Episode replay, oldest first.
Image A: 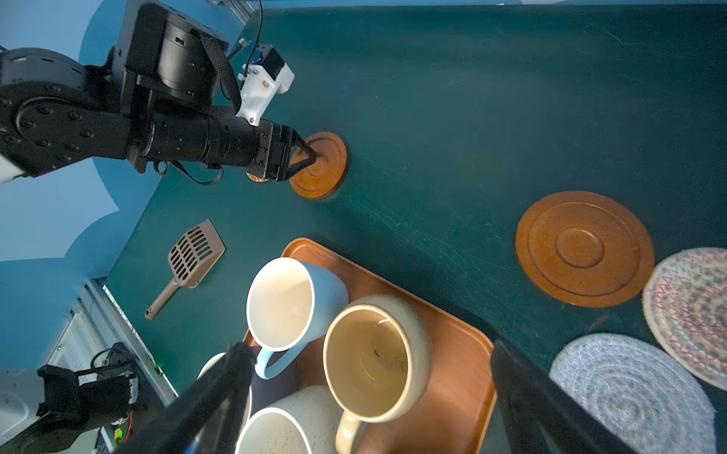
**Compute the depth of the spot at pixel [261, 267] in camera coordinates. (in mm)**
The camera is 413 mm from the spot at pixel [261, 267].

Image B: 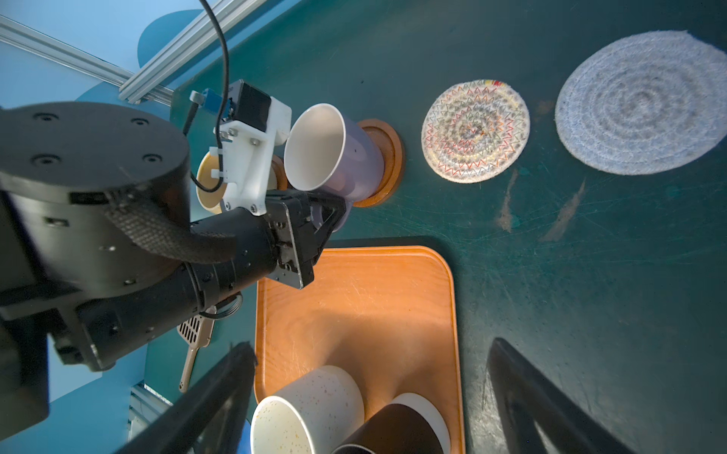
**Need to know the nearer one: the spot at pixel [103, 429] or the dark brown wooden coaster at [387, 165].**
Going with the dark brown wooden coaster at [387, 165].

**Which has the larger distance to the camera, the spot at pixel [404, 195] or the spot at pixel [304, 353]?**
I'd go with the spot at pixel [304, 353].

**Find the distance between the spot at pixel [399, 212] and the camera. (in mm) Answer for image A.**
348 mm or so.

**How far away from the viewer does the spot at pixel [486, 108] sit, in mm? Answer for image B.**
265 mm or so.

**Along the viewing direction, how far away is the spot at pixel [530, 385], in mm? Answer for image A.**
73 mm or so.

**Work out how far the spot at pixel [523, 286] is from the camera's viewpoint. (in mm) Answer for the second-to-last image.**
The spot at pixel [523, 286] sits about 272 mm away.

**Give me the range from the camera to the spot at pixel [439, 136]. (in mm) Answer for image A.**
357 mm from the camera.

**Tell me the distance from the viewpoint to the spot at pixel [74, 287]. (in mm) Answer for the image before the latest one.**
It's roughly 566 mm from the lens.

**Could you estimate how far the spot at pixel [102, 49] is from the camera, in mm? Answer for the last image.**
590 mm from the camera.

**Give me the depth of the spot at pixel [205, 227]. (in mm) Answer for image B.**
It's 165 mm away.

